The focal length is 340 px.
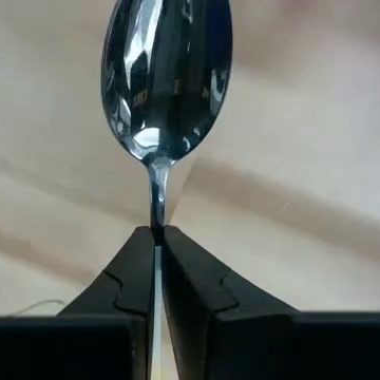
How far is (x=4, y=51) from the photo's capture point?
0.156m

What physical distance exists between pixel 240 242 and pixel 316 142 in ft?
0.201

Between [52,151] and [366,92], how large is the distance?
0.156 meters

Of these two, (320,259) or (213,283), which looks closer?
(213,283)

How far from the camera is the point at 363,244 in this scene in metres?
0.190

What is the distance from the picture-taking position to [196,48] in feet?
0.337

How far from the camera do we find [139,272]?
0.074 m

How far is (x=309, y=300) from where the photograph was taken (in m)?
0.192

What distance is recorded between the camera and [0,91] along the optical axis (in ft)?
0.520

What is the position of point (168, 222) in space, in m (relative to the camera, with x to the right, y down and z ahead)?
(-0.012, 0.016, 0.178)

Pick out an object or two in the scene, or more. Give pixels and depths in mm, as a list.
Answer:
- shiny metal spoon (166, 74): 101 mm

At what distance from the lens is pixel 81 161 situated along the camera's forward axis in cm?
16.8

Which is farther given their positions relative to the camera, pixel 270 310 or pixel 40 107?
pixel 40 107

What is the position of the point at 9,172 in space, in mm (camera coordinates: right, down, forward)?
(-93, -9, 165)

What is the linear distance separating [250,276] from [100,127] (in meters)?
0.109

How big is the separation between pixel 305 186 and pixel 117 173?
0.094m

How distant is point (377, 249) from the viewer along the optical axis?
191 mm

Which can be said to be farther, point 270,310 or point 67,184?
point 67,184
